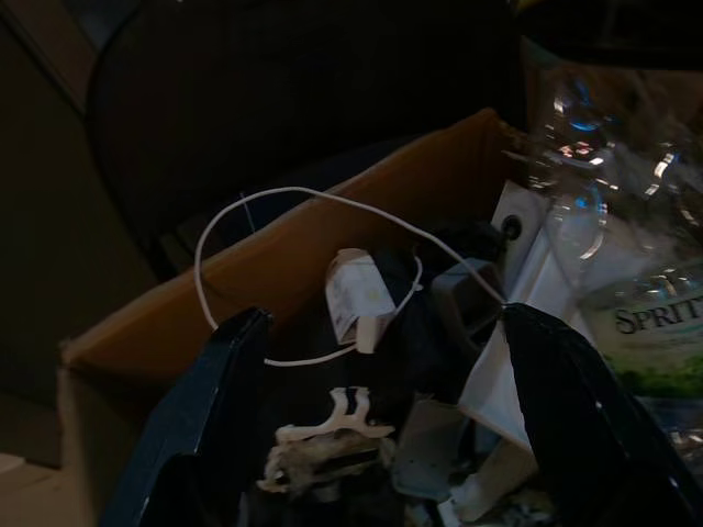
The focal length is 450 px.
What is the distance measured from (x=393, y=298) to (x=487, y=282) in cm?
8.3

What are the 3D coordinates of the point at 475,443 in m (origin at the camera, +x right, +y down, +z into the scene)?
(0.096, 0.146, 0.362)

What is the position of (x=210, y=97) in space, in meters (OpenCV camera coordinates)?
(-0.132, -0.151, 0.408)

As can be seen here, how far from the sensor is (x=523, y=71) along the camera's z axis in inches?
17.79

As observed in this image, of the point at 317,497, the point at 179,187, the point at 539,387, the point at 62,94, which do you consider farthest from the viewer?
the point at 62,94

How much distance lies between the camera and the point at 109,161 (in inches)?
16.44

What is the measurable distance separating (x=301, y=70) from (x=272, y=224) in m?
0.144

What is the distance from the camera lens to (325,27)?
40.2 centimetres

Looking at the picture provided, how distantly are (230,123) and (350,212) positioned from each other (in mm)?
141

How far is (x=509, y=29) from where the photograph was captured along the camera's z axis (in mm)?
432

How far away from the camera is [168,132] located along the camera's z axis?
0.414m

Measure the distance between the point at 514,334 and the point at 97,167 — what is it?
1.439 feet

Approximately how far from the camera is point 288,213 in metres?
0.415

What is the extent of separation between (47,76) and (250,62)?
0.915ft

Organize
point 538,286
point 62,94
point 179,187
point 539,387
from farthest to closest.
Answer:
point 62,94, point 179,187, point 538,286, point 539,387

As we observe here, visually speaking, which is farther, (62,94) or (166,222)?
(62,94)

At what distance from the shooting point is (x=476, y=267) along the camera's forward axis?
13.60 inches

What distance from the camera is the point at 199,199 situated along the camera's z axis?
0.445 meters

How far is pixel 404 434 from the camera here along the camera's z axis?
370 millimetres

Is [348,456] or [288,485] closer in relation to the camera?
[288,485]

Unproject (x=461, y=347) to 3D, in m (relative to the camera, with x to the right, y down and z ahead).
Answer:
(0.082, 0.066, 0.347)

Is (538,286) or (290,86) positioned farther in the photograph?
(290,86)

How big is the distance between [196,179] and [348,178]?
0.487 feet
